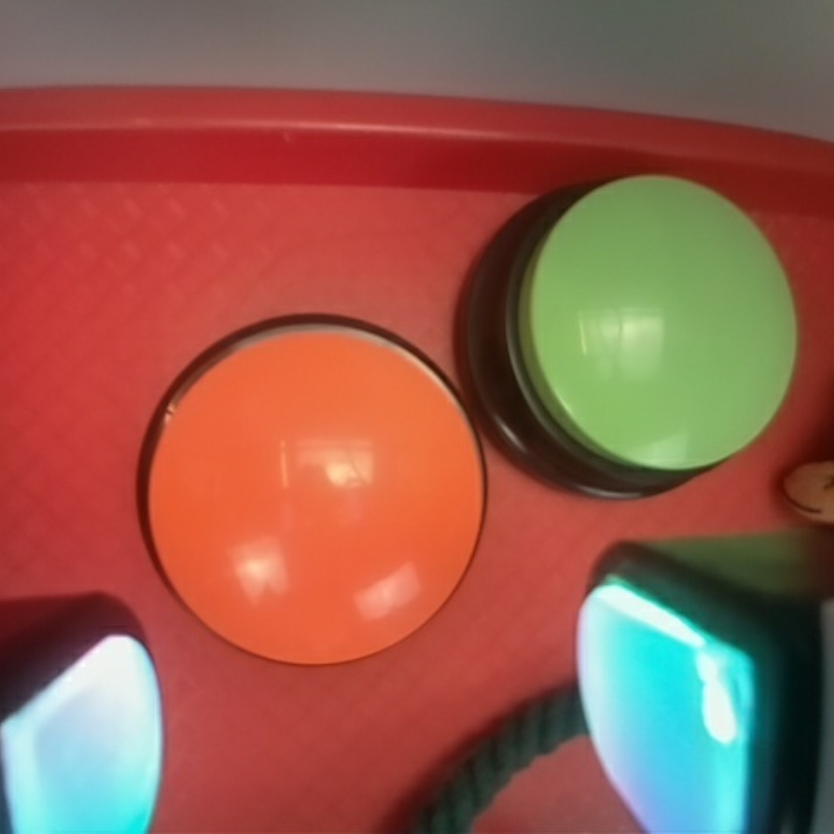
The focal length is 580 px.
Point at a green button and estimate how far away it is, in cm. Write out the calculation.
Location: (657, 311)
Opposite edges: (656, 176), (656, 468)
Apparent size = 468 - 176 = 292 px
Actual size ≈ 6.8 cm
Depth = focal length × actual size / apparent size = 580 × 6.8 / 292 = 13.5 cm
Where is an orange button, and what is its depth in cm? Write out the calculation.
Location: (313, 482)
Opposite edges: (313, 320), (313, 662)
Apparent size = 662 - 320 = 342 px
Actual size ≈ 7.2 cm
Depth = focal length × actual size / apparent size = 580 × 7.2 / 342 = 12.2 cm
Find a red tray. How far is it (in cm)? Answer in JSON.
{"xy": [54, 244], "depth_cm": 14.5}
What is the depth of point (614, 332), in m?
0.127
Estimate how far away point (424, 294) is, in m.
0.156
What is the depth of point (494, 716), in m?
0.155
